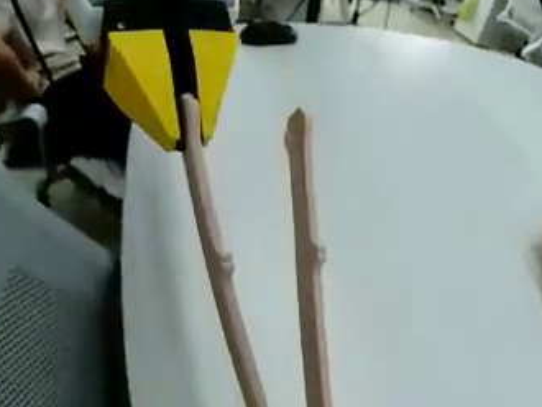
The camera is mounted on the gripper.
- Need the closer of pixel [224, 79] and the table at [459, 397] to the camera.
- Pixel [224, 79].
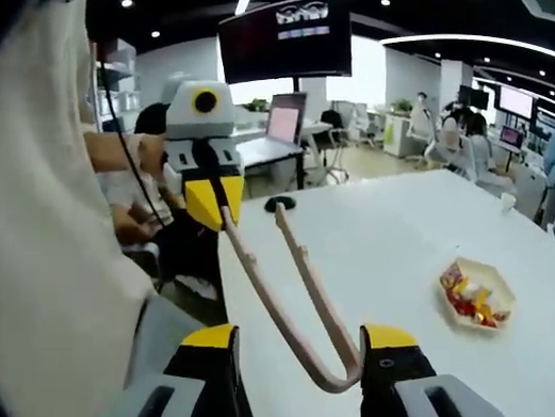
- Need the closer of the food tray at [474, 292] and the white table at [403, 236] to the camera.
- The food tray.
